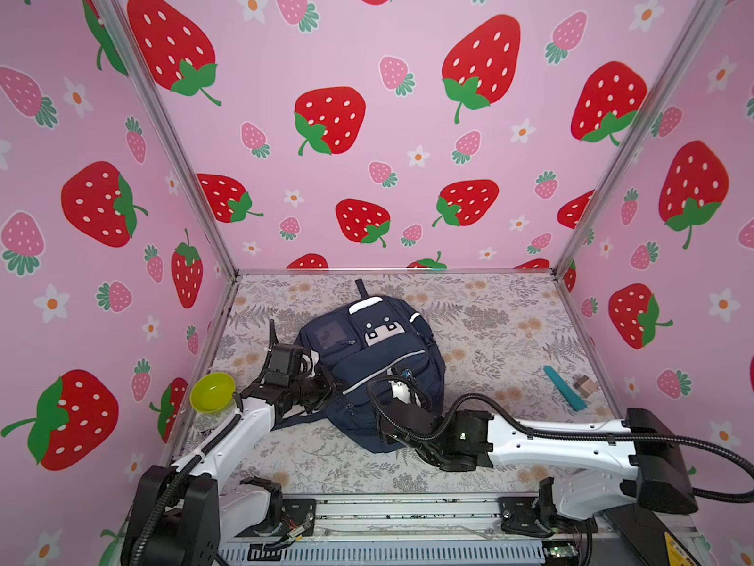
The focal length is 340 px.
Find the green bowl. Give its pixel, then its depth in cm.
(208, 392), 92.1 cm
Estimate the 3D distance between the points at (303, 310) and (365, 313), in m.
0.226
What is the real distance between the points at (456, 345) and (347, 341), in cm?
33.6
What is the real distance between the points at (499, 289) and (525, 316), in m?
0.134
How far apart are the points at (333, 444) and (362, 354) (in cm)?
23.5
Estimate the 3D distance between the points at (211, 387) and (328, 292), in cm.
46.2
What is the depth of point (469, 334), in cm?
107.6
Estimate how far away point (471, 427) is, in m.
0.524
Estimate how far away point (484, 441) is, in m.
0.503
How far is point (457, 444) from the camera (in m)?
0.523
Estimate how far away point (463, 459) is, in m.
0.516
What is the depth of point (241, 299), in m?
1.169
